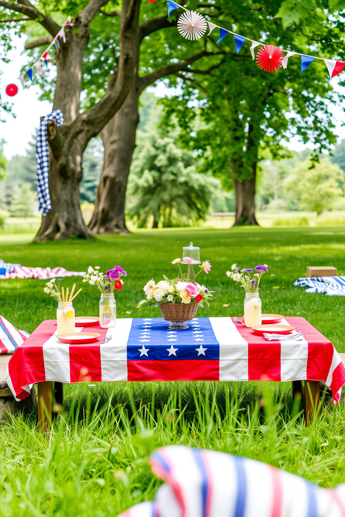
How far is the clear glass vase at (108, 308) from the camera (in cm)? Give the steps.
Edge pixels: (107, 293), (107, 327)
True size ~ 22.2 cm
Size in pixels = 327 - 293 = 34 px
Focal length ~ 490 px
Distance = focal length * true size / size in pixels = 490 * 22.2 / 34 = 319.9 cm
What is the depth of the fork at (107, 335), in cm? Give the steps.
Edge pixels: (108, 328), (101, 343)
True size ~ 10.1 cm
Size in pixels = sqrt((108 - 101)**2 + (343 - 328)**2) = 17 px
Distance = focal length * true size / size in pixels = 490 * 10.1 / 17 = 291.1 cm
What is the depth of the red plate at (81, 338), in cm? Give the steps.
Edge pixels: (57, 338), (100, 335)
True size ~ 25.3 cm
Size in pixels = sqrt((100 - 57)**2 + (338 - 335)**2) = 43 px
Distance = focal length * true size / size in pixels = 490 * 25.3 / 43 = 288.3 cm
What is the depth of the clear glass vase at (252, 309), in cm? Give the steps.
Edge pixels: (251, 292), (251, 327)
True size ~ 22.1 cm
Size in pixels = 327 - 292 = 35 px
Distance = focal length * true size / size in pixels = 490 * 22.1 / 35 = 309.4 cm
